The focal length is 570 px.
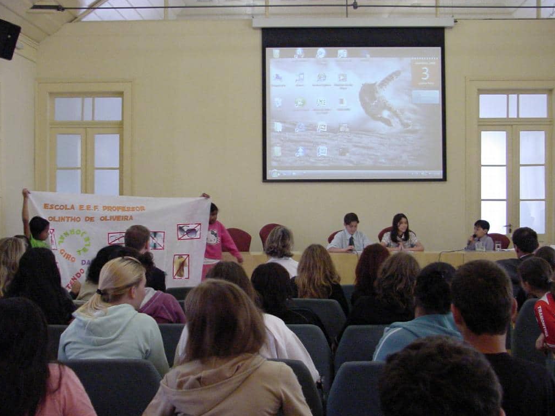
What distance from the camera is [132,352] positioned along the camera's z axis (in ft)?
7.23

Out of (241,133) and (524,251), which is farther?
(241,133)

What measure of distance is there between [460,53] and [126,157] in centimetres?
493

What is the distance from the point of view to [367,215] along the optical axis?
8048 mm

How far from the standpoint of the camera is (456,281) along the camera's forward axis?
1.56 metres

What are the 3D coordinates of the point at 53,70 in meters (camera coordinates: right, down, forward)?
(-3.15, -1.94, 8.07)

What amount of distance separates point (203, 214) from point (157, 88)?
9.66 feet

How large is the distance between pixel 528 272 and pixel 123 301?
2096 mm

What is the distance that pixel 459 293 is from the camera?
1.53 m

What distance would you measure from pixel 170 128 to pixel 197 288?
6.80 meters

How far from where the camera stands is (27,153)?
7.90 meters

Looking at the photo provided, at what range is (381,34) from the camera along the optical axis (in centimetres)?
797

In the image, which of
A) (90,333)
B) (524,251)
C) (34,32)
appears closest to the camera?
(90,333)

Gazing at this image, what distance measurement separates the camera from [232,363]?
4.75 feet

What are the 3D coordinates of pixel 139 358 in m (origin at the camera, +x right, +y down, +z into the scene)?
(-0.52, 0.56, 2.13)

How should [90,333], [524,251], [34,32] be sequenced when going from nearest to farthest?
[90,333] < [524,251] < [34,32]

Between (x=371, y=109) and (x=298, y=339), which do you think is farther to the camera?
(x=371, y=109)

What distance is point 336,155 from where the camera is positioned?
8000mm

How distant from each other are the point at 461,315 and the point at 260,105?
6.82 metres

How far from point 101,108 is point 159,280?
5.34 meters

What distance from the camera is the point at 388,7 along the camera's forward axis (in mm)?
8070

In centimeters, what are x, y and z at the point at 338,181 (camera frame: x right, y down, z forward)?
(86, -38, 804)

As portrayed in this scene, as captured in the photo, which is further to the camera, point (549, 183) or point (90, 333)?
point (549, 183)
